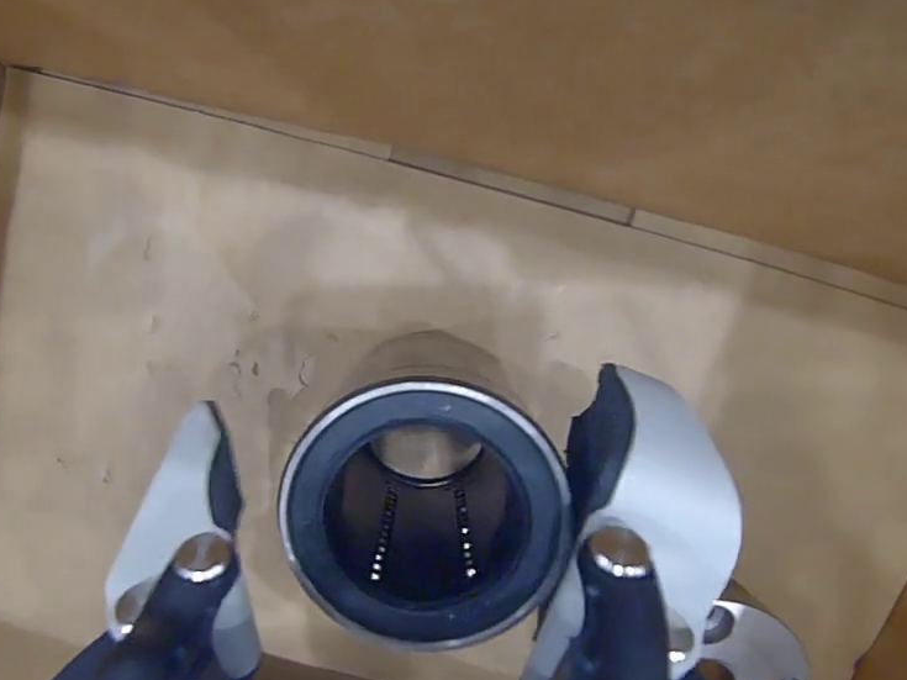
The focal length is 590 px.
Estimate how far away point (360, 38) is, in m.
0.079
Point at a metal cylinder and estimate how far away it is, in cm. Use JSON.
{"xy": [426, 517], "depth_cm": 12.8}
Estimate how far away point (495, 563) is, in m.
0.104
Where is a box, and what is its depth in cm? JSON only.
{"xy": [472, 26], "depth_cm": 6.7}
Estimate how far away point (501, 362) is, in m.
0.161
